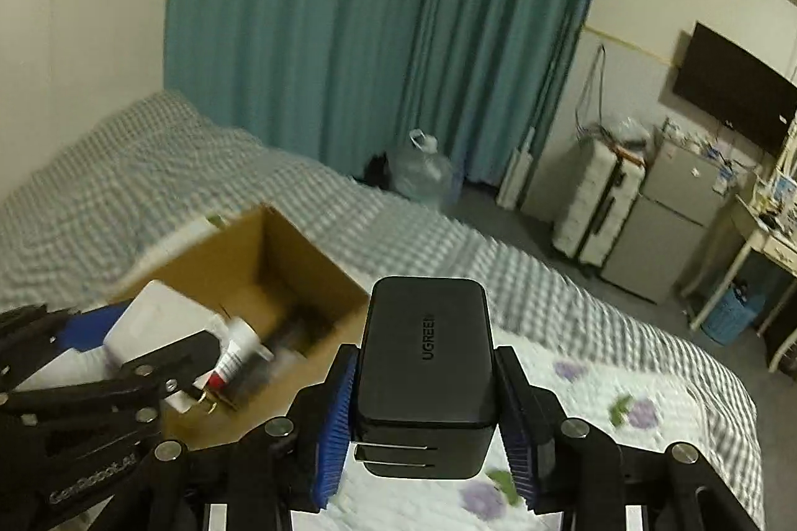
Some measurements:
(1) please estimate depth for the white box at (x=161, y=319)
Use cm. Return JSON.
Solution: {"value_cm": 13.7}
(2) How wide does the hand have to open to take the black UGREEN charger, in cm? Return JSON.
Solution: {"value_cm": 3.6}
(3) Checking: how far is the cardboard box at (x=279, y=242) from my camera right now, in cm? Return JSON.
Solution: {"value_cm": 41.1}
